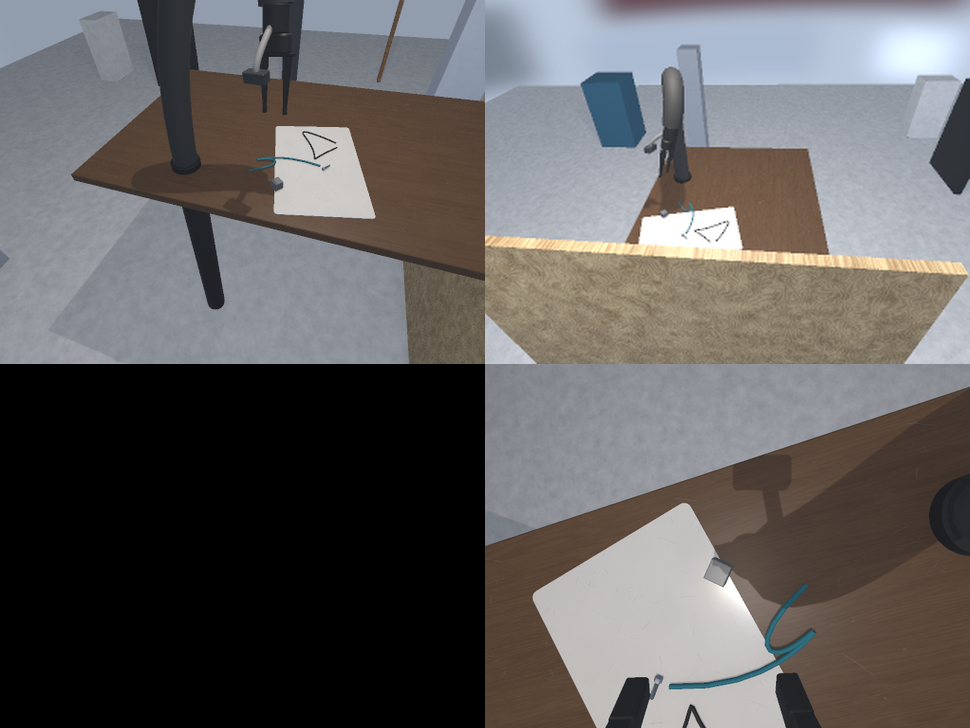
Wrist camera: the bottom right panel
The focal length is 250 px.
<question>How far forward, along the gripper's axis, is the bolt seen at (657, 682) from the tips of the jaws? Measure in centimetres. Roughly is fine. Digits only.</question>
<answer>18</answer>
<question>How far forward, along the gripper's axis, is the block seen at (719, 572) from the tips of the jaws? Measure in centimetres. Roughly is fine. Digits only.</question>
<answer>19</answer>
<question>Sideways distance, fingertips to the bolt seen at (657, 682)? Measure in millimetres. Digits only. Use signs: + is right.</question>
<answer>-71</answer>
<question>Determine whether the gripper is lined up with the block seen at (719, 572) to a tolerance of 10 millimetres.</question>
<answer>Nope</answer>
